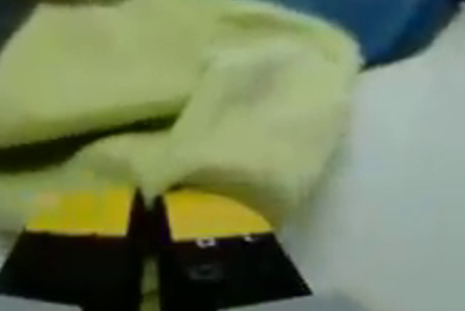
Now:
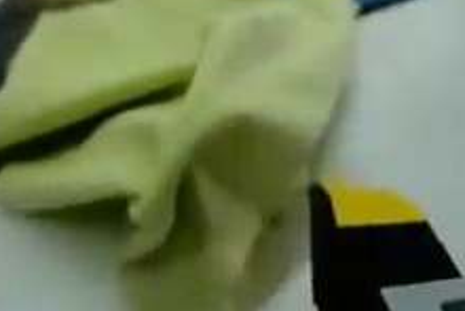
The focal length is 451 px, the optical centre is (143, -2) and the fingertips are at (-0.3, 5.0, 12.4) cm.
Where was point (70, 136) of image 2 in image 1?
[51, 154]
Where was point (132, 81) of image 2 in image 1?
[122, 103]
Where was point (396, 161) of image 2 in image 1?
[372, 235]
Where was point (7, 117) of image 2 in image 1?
out of view
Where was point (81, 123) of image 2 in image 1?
[63, 141]
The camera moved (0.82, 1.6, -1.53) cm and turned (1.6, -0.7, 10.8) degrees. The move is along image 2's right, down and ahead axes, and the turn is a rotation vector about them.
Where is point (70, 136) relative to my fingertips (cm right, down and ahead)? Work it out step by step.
In image 1: (51, 154)
Lens distortion: significant, but it mostly cancels in the depth
With the camera's turn undone = (51, 154) rotated by (-1.6, 0.7, -10.8) degrees = (88, 182)
Disparity in y = 182 − 136 = 46 px
Pixels from centre = 182 − (-2) = 184 px
Depth = (focal length × move down − pixels from centre × move ahead) ÷ disparity = (451 × 1.6 − 184 × (-1.53)) ÷ 46 = (721.6 − (-281.52)) ÷ 46 = 1003.12 ÷ 46 = 21.8 cm
Right of the camera ≈ -3.6 cm
Down from the camera ≈ 6.9 cm
From the fingertips = (right, down, depth) − fingertips = (-3.6, 6.9, 21.8) − (-0.3, 5.0, 12.4) = (-3.3, 1.9, 9.4) cm
If I closed now, would that point be between the fingertips? no
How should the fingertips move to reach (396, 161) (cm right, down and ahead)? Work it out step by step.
In image 1: (372, 235)
Lens distortion: too large to triangulate
Depth by eye ≈ 20.1 cm
Right of the camera ≈ 13.5 cm
Down from the camera ≈ 8.7 cm
From the fingertips = (right, down, depth) − fingertips = (13.5, 8.7, 20.1) − (-0.3, 5.0, 12.4) = (13.8, 3.7, 7.7) cm
If I closed now, would that point be between the fingertips? no
